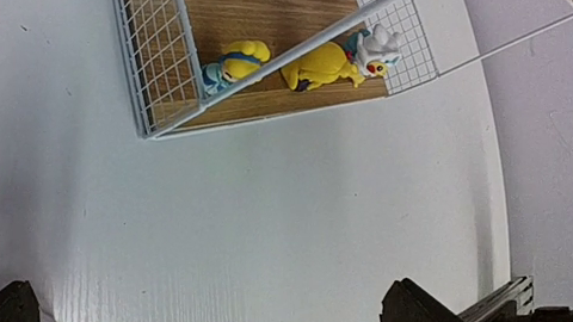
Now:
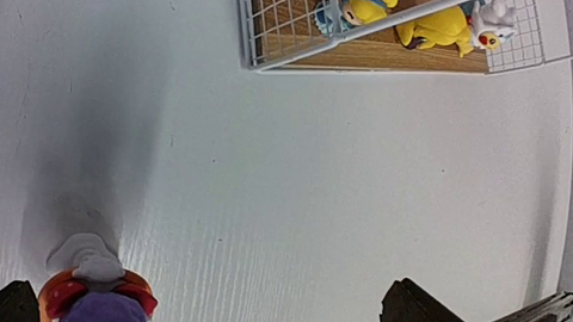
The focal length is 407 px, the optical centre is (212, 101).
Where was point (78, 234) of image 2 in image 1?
hidden
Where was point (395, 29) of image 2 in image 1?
[281, 75]
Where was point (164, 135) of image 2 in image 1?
[76, 207]
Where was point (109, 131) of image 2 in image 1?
[28, 210]
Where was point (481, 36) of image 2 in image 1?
[368, 65]
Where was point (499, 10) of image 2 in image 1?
[381, 38]
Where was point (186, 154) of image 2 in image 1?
[99, 221]
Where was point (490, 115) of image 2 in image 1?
[398, 133]
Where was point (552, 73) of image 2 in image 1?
[462, 79]
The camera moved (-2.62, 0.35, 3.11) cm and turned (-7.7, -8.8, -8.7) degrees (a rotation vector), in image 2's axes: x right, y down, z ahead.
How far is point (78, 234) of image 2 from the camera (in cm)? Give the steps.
Same point in image 1: hidden, so can't triangulate
Depth ≈ 19.7 cm
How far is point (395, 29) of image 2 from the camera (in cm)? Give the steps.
Same point in image 1: (281, 75)
Lens distortion: too large to triangulate
Depth ≈ 29.5 cm
